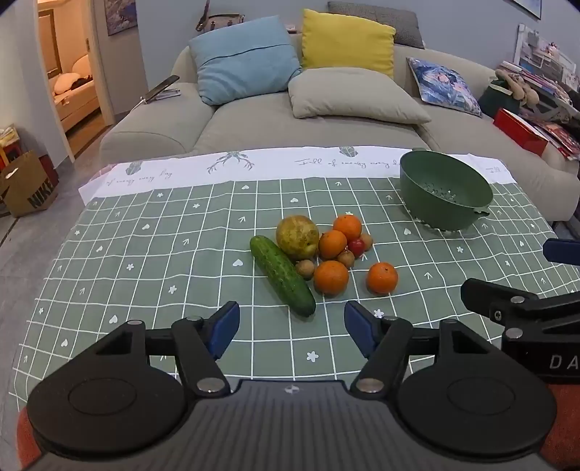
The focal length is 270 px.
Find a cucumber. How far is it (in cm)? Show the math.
Pixel: (289, 285)
Opposite edges: (270, 284), (294, 267)
Size in the image = √((294 − 270)² + (284 − 267)²) = 29 px
Real size ≈ 3.8 cm
Distance = focal length × real size / size in the image = 270 × 3.8 / 29 = 35.4 cm
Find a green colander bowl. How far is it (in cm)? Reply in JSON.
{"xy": [454, 185], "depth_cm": 50.5}
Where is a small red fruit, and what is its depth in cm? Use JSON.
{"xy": [355, 246], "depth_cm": 39.3}
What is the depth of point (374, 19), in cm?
96.3
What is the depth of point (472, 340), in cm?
7.3
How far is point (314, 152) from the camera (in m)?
0.64
